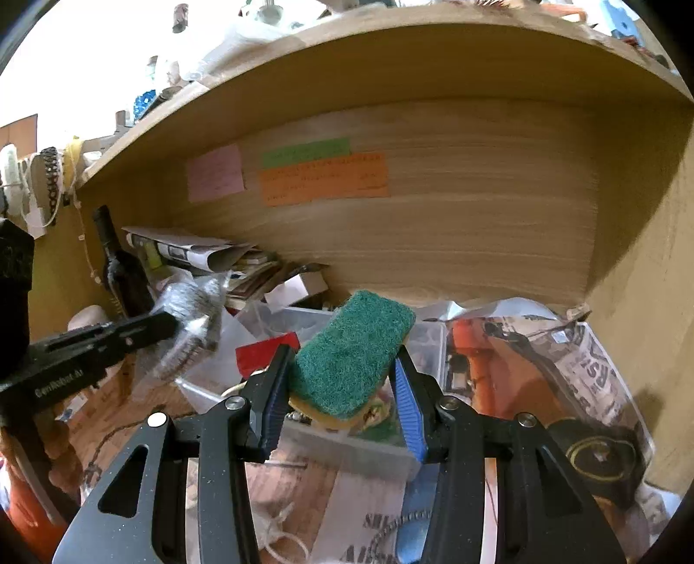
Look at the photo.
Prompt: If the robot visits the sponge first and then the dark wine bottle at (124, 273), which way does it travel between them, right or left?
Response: Left

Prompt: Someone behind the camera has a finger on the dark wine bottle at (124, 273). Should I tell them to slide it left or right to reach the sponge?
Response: Right

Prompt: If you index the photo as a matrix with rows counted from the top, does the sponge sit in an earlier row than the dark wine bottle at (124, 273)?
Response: No

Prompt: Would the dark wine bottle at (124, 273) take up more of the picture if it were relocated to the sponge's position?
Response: Yes

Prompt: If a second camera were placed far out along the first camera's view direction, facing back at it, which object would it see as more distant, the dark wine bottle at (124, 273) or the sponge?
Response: The sponge

